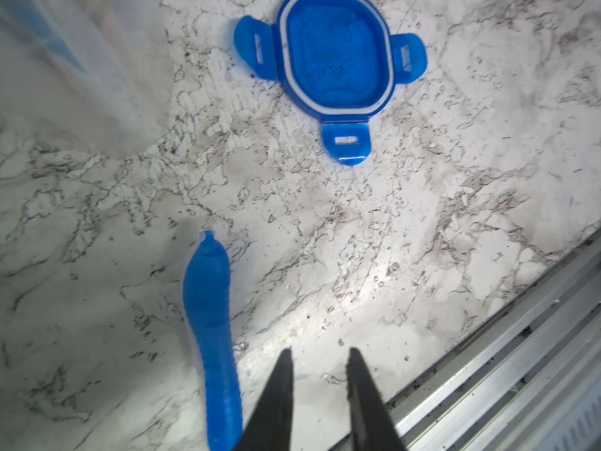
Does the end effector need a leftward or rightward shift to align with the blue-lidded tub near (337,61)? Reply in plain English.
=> My answer: right.
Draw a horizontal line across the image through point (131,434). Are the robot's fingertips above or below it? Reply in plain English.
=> The robot's fingertips appear above point (131,434) in the image.
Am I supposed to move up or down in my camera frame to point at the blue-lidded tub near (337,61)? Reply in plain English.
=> Needs to go up.
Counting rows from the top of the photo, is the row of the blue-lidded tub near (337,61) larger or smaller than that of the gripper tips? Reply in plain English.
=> The row number is smaller for the blue-lidded tub near (337,61).
